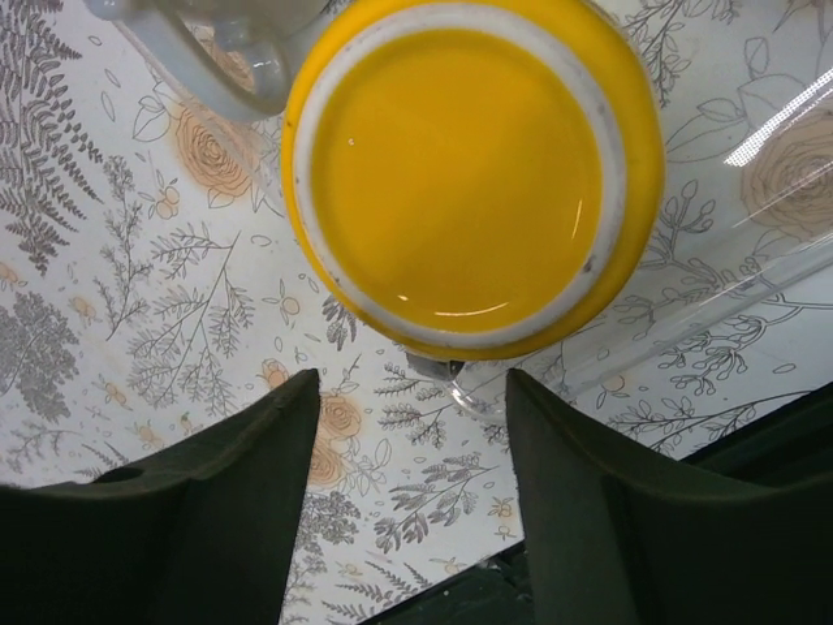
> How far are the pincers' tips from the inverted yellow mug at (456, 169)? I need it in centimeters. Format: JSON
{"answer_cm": 6.8}
